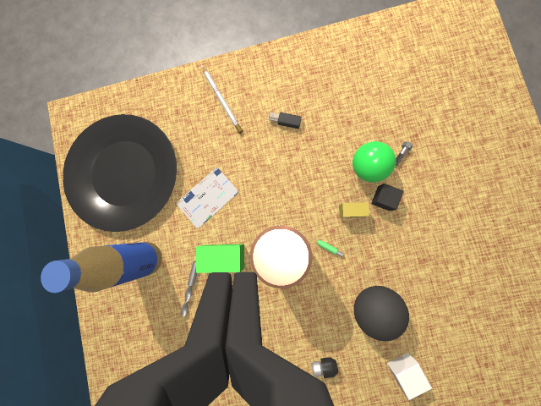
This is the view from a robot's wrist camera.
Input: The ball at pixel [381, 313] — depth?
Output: 0.320 m
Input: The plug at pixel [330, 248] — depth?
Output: 0.386 m
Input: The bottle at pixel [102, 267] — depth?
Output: 0.290 m
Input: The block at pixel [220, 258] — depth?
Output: 0.371 m
